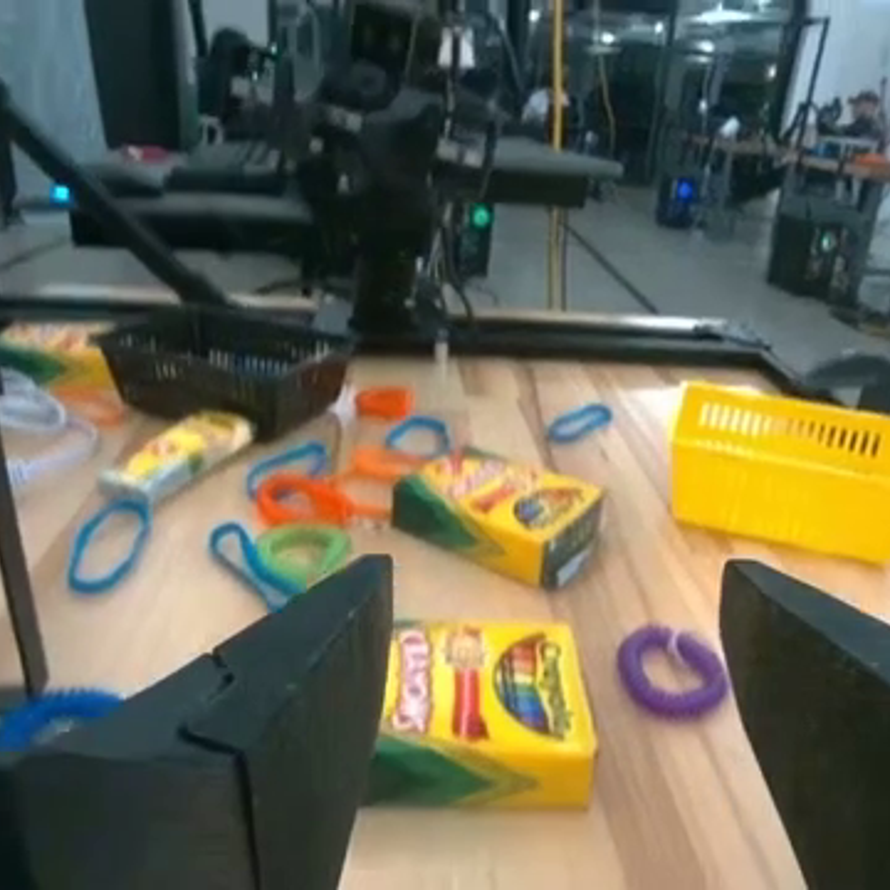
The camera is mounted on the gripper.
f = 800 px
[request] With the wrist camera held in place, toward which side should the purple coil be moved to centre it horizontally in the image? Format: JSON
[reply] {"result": "left"}
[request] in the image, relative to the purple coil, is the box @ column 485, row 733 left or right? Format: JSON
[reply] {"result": "left"}
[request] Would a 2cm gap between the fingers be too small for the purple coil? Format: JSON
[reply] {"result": true}
